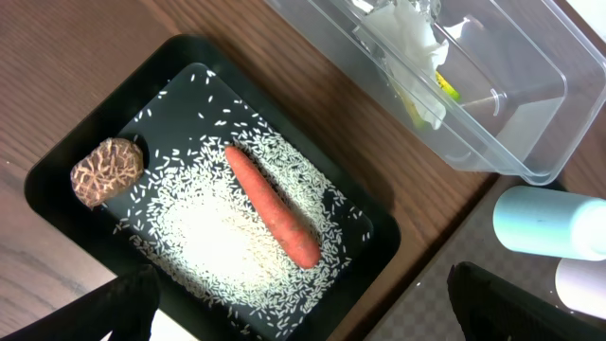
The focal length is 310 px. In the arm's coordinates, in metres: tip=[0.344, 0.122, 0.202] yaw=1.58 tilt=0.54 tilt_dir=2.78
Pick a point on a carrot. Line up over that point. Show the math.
Carrot: pixel (294, 237)
Spot straight below the gripper: (258, 215)
Offset right in the image ≈ 0.032 m
Offset up in the image ≈ -0.018 m
Image right, in the arm's axes = (cos(yaw), sin(yaw)) = (cos(1.58), sin(1.58)) = (-0.009, 1.000)
Image up, in the arm's axes = (-sin(yaw), cos(yaw)) = (-1.000, -0.009)
Move = offset right · image right + offset up · image up = 0.032 · (-0.009, 1.000) + (-0.018) · (-1.000, -0.009) = (0.018, 0.032) m
Goal = tip + move = (0.344, 0.122) + (0.018, 0.032) = (0.362, 0.154) m
Distance to move = √(0.018² + 0.032²) = 0.037 m
Lined up before moving (within 0.02 m)? 0.037 ≥ 0.02, so no
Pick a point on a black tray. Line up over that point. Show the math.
Black tray: pixel (85, 224)
Spot straight below the gripper: (258, 215)
Offset right in the image ≈ -0.149 m
Offset up in the image ≈ -0.008 m
Image right, in the arm's axes = (cos(yaw), sin(yaw)) = (cos(1.58), sin(1.58)) = (-0.009, 1.000)
Image up, in the arm's axes = (-sin(yaw), cos(yaw)) = (-1.000, -0.009)
Move = offset right · image right + offset up · image up = -0.149 · (-0.009, 1.000) + (-0.008) · (-1.000, -0.009) = (0.009, -0.149) m
Goal = tip + move = (0.344, 0.122) + (0.009, -0.149) = (0.353, -0.027) m
Distance to move = √(0.009² + (-0.149)²) = 0.149 m
Lined up before moving (within 0.02 m)? 0.149 ≥ 0.02, so no
